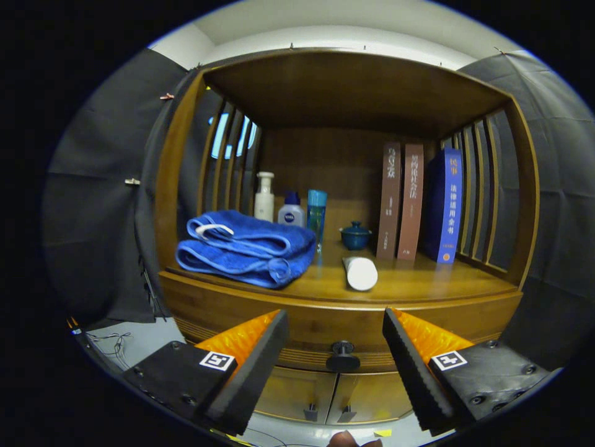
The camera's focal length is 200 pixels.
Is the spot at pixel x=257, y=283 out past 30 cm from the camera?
No

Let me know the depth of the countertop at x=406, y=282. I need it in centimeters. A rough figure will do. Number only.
24

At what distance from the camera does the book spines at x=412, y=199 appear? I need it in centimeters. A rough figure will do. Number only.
34

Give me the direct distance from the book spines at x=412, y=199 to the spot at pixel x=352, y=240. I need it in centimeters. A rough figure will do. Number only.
17

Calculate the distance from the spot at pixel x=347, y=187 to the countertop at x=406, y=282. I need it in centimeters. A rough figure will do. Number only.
36

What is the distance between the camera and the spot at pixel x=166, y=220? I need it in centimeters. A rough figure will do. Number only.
26

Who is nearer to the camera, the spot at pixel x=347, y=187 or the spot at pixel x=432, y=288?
spot at pixel x=432, y=288

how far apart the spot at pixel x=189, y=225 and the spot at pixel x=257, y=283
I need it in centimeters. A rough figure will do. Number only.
15

